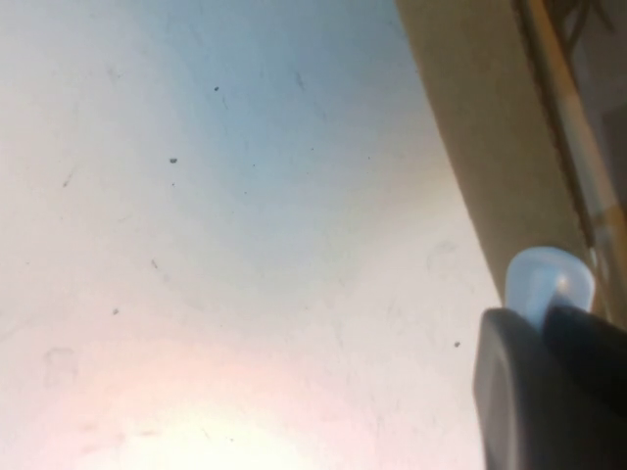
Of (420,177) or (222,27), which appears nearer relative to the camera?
(222,27)

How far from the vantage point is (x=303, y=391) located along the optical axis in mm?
294

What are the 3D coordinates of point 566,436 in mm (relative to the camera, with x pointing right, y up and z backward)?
(31, -23, -71)

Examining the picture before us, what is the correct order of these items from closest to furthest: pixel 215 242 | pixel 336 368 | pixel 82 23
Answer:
pixel 82 23 < pixel 215 242 < pixel 336 368

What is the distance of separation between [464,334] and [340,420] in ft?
0.312

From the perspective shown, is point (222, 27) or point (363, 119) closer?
point (222, 27)

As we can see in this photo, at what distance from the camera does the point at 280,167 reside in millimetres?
279

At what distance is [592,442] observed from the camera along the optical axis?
2.75 inches

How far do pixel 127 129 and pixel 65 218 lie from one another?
44mm

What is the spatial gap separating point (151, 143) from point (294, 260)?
0.087 m

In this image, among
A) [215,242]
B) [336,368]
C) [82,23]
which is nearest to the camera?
[82,23]

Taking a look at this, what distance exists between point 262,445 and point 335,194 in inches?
4.99

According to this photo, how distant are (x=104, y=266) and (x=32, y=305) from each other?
3.0cm

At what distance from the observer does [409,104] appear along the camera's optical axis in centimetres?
31.7

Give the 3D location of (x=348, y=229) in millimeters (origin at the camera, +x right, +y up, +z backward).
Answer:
(22, 6, -302)

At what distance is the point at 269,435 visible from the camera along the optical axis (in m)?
0.286

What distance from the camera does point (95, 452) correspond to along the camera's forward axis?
9.55 inches

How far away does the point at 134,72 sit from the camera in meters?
0.242

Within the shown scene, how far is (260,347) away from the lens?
0.279m

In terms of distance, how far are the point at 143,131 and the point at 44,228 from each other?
55 millimetres

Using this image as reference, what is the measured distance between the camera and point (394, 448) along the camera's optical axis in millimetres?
327

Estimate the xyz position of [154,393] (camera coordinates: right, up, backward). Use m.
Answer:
(-0.065, -0.065, -0.254)

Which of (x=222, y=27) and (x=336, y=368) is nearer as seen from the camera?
(x=222, y=27)
